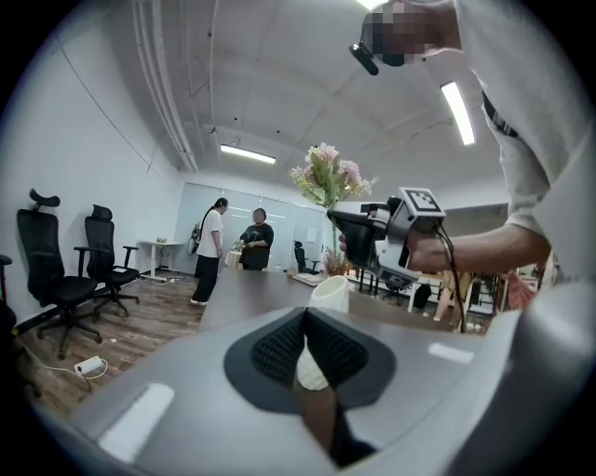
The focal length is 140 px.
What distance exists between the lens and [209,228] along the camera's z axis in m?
1.822

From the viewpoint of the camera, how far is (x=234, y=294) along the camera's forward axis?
1.846 ft

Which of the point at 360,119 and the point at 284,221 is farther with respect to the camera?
the point at 284,221

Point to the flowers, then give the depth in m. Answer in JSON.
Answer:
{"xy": [326, 177], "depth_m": 0.257}

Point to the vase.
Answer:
(329,292)

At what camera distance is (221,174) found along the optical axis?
11.201 ft

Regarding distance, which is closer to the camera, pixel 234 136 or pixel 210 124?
pixel 210 124

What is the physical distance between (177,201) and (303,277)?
3873 mm

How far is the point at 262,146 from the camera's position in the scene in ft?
10.979

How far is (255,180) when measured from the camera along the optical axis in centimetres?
384.0

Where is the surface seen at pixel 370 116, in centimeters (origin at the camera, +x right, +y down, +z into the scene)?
(141.0, -248.8, 216.9)

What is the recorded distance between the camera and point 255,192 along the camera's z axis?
382.2cm

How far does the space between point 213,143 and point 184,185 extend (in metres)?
1.358

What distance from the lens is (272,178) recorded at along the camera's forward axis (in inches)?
159.82

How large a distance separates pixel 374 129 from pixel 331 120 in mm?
1012

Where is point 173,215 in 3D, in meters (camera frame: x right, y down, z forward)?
(-3.153, -0.555, 2.743)

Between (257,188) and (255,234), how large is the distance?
236.1 centimetres

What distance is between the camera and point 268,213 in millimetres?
3947

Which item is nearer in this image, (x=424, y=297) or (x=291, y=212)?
(x=424, y=297)
